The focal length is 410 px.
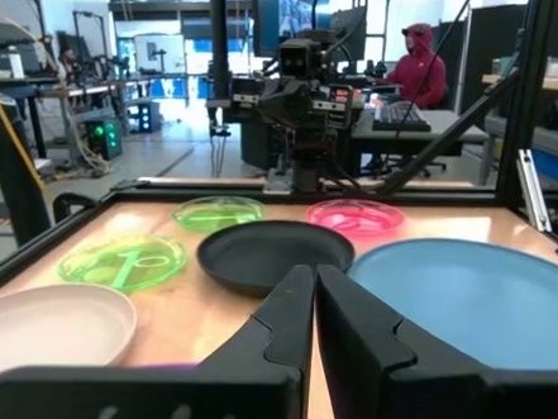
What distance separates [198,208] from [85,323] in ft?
1.130

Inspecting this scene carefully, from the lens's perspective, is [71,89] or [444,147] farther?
[71,89]

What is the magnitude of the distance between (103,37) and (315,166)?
458.3 cm

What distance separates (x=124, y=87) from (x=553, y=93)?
4.067 metres

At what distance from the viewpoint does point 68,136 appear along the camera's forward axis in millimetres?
3722

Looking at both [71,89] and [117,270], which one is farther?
[71,89]

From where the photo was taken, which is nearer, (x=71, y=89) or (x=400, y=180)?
(x=400, y=180)

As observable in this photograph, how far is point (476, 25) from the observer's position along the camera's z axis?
3.434 metres

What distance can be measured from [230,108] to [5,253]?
197.2 centimetres

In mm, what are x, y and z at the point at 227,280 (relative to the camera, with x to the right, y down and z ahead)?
(-58, 79, 456)

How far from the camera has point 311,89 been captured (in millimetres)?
565

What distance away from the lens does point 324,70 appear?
1.912 feet

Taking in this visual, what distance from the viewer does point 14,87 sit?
345.7cm

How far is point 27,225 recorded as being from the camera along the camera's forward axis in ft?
5.610

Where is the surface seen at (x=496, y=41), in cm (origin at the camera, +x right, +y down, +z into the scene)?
(172.0, -132.8, 325.2)

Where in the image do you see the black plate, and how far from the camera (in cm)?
(276, 255), 55.0 cm

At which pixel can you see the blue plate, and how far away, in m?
(487, 298), 0.441 m

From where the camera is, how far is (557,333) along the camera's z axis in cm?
38.1

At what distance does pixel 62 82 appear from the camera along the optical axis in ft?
11.885
